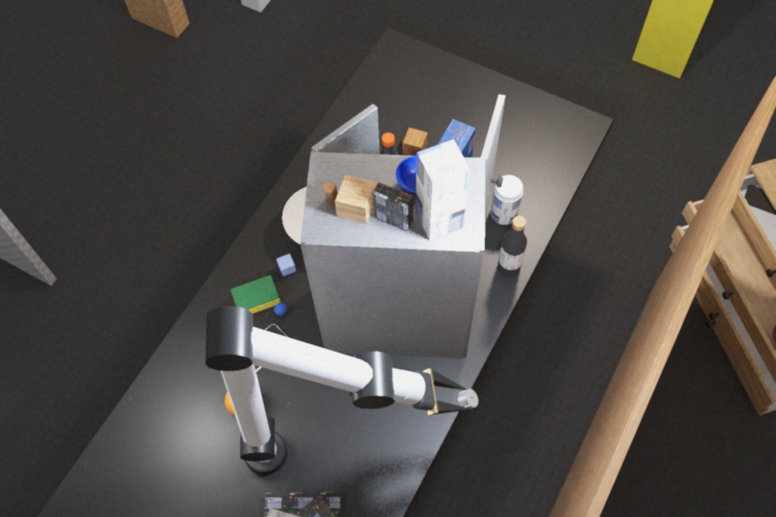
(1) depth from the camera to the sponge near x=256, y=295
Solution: roughly 2.17 m
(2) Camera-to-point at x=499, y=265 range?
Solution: roughly 2.20 m
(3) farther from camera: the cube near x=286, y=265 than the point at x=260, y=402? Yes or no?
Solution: yes
